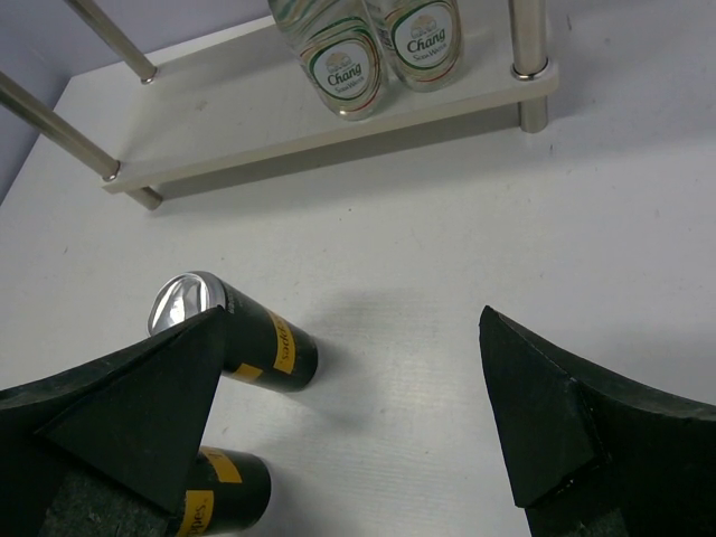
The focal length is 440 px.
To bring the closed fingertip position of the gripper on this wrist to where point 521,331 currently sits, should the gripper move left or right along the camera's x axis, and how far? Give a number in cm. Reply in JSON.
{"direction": "right", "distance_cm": 4.7}

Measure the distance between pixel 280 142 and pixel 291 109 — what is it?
0.042 m

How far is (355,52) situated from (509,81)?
0.411 feet

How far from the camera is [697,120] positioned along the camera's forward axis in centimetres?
34.8

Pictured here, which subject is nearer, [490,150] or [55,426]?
[55,426]

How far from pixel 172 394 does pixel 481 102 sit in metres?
0.335

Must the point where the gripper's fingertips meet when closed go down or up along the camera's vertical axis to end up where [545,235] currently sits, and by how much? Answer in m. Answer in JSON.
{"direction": "up", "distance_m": 0.043}

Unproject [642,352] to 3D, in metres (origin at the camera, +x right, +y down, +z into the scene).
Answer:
(0.185, 0.058, 0.292)

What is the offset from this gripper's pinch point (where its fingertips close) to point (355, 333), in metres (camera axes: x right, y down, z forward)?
(-0.005, 0.039, 0.227)

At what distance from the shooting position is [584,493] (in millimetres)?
76

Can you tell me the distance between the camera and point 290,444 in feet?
1.164

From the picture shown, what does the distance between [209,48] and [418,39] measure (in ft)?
1.127

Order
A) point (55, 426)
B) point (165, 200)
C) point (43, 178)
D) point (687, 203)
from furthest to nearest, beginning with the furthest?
point (43, 178) → point (165, 200) → point (687, 203) → point (55, 426)

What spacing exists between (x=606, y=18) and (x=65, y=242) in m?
0.704

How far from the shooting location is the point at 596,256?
33.1cm

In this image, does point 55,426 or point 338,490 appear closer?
point 55,426

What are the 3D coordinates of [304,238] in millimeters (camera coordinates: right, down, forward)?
(-63, -27, 443)

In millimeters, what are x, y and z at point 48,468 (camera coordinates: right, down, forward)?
(-50, 32, 68)

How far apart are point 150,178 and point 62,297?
20.8 cm

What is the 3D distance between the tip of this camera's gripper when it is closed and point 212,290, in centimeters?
14.1

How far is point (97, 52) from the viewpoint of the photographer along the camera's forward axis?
0.776m

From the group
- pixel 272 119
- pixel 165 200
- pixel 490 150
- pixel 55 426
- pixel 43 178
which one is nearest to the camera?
pixel 55 426

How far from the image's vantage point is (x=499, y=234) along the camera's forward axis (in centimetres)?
36.9

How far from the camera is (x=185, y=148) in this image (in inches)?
18.76

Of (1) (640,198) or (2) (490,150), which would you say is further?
(2) (490,150)

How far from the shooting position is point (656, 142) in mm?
353

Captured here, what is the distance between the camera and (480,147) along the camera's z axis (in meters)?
0.414
